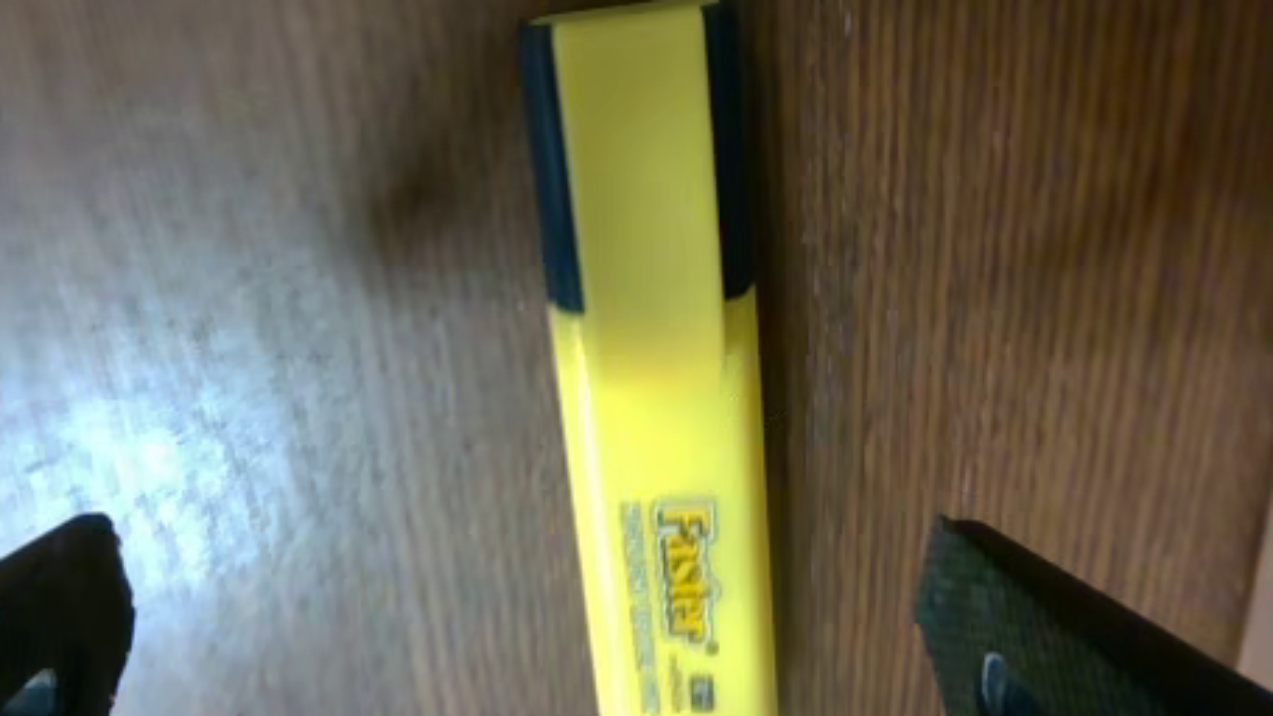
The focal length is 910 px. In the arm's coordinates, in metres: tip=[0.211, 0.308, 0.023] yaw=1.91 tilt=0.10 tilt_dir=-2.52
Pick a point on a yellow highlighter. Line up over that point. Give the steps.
Yellow highlighter: at (658, 401)
Spot straight below the gripper: (539, 395)
Gap right in the picture ≈ 0.016 m
Gap up in the picture ≈ 0.008 m
Picture right, in the arm's axes = (cos(yaw), sin(yaw)) = (cos(1.91), sin(1.91)) = (-0.333, 0.943)
Picture up, in the arm's axes = (-sin(yaw), cos(yaw)) = (-0.943, -0.333)
Move = gap right × picture right + gap up × picture up = 0.016 × (-0.333, 0.943) + 0.008 × (-0.943, -0.333) = (-0.013, 0.012) m
Goal = tip + move = (0.211, 0.308) + (-0.013, 0.012) = (0.198, 0.320) m
Length of the move = √((-0.013)² + 0.012²) = 0.018 m
Lined up before the move (within 0.02 m)? 0.018 < 0.02, so yes
